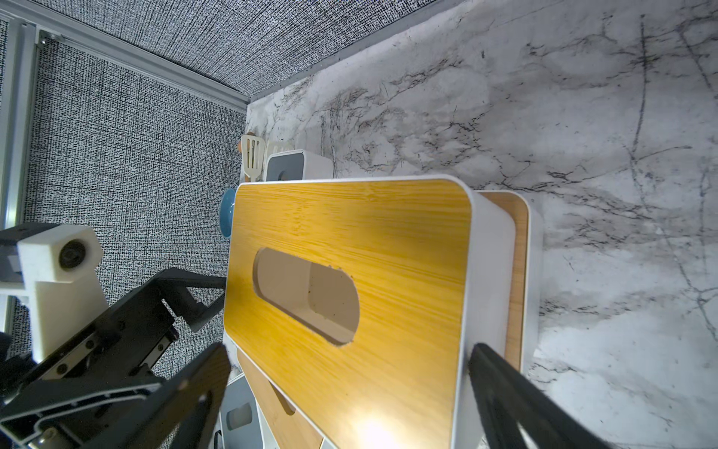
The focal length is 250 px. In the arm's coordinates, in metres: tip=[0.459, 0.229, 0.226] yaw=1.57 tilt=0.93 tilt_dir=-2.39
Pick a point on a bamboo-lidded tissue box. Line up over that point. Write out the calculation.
Bamboo-lidded tissue box: at (370, 273)
Going straight down, the gripper lands at: (376, 350)
Gap right in the image: about -0.002 m
Gap up in the image: about 0.030 m
Image right, in the arm's axes = (cos(yaw), sin(yaw)) = (cos(1.57), sin(1.57)) = (0.001, 1.000)
Image up, in the arm's axes = (-sin(yaw), cos(yaw)) = (-1.000, 0.001)
Move = gap right * image right + gap up * image up = -0.002 * (0.001, 1.000) + 0.030 * (-1.000, 0.001) = (-0.030, -0.002) m
Target = tip + move = (0.459, 0.229) + (-0.030, -0.002) = (0.429, 0.227) m
Distance to move = sqrt((-0.030)^2 + (-0.002)^2) = 0.030 m
Already lined up (within 0.02 m)? 0.030 >= 0.02, so no
